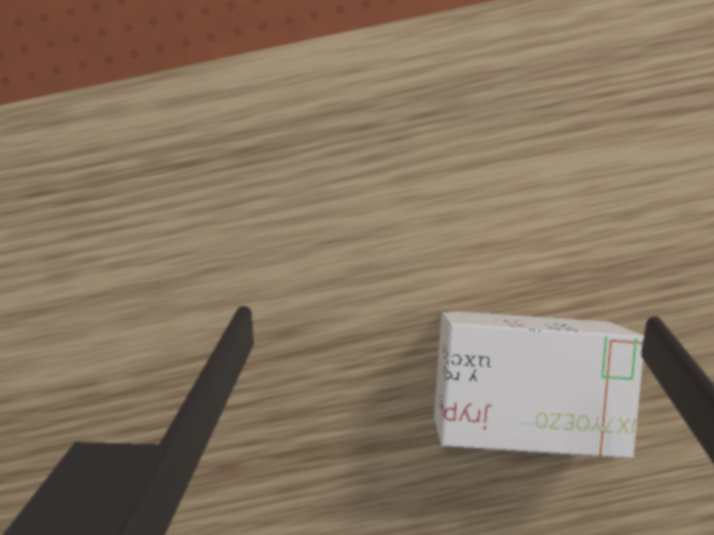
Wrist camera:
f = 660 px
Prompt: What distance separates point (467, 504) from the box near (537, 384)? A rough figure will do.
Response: 8 cm

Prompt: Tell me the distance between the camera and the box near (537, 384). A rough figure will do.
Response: 23 cm

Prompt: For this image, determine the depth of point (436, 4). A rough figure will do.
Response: 97 cm

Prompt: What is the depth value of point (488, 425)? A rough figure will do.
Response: 24 cm

